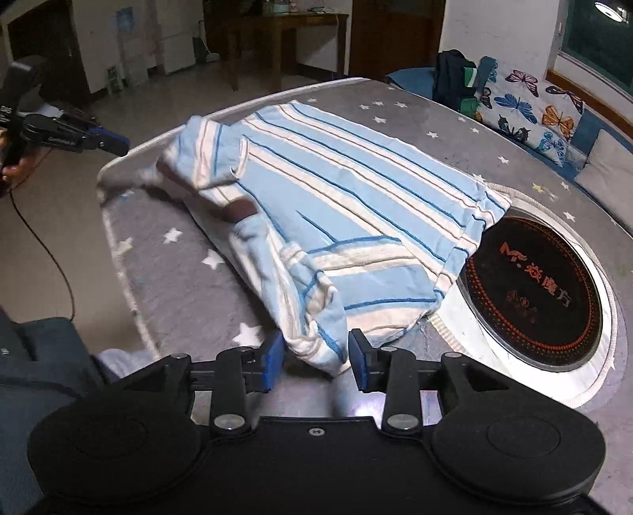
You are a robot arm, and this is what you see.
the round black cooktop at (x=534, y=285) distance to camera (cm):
26.5
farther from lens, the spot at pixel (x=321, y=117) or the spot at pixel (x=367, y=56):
spot at pixel (x=367, y=56)
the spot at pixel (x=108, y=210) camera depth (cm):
33.0
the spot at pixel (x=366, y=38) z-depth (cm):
204.3
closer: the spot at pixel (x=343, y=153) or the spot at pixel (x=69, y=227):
spot at pixel (x=343, y=153)
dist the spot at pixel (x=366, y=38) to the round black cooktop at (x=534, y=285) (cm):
270.7
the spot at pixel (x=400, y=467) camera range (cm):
4.3
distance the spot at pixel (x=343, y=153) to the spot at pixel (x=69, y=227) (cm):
179.4
